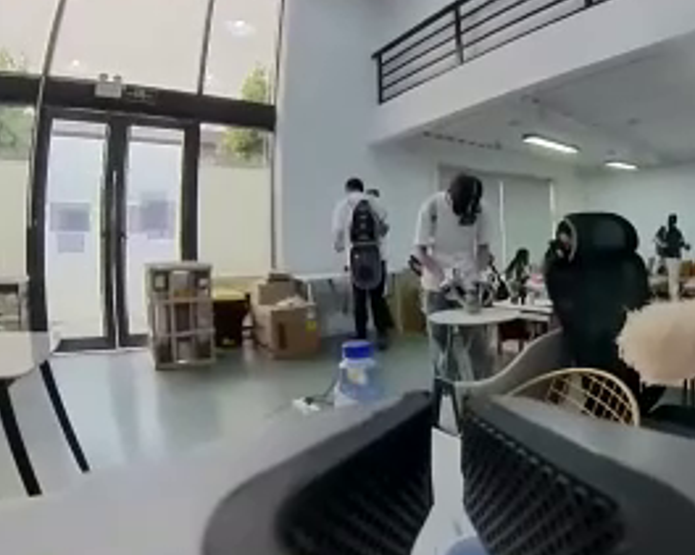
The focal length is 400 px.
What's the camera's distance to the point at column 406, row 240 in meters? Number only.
5.07
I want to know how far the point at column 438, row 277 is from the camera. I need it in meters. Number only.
2.29
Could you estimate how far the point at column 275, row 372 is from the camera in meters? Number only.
3.44
